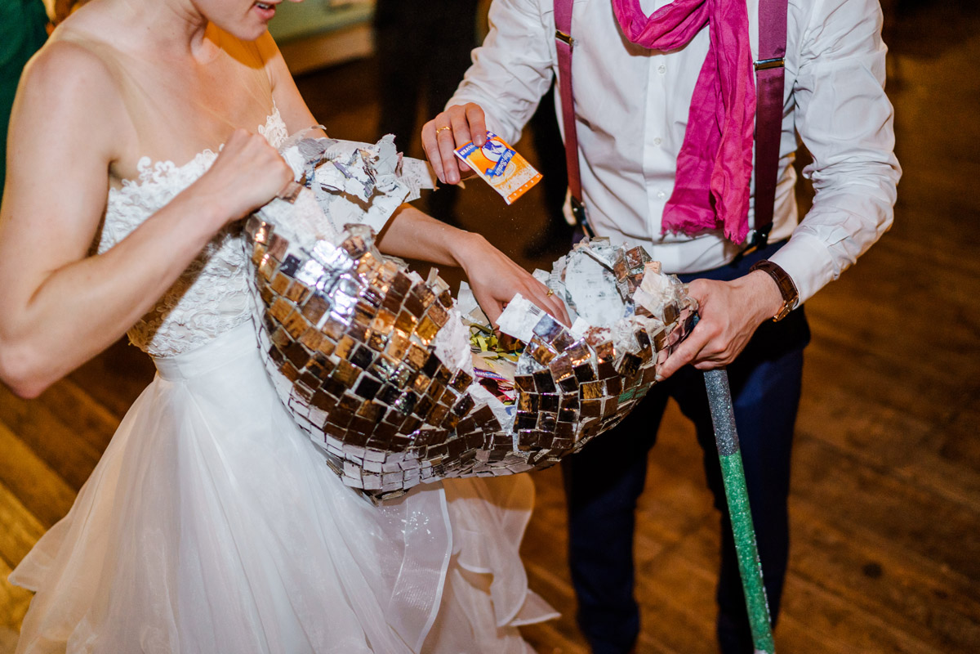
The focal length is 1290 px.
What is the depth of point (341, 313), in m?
1.206
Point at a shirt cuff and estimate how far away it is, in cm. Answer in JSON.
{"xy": [805, 264], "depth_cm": 140.6}
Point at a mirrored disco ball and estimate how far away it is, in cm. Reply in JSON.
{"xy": [422, 393], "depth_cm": 123.8}
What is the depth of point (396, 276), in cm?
121.9
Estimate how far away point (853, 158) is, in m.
1.417
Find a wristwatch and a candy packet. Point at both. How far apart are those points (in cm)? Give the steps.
Wristwatch: at (782, 284), depth ≈ 140.0 cm
Candy packet: at (500, 167), depth ≈ 140.0 cm
Difference in the image plane ≈ 33.1 cm
Depth difference = 140.0 - 140.0 = 0.0 cm
Straight-line distance = sqrt(difference in the image plane^2 + depth difference^2) = sqrt(33.1^2 + 0.0^2) = 33.1 cm
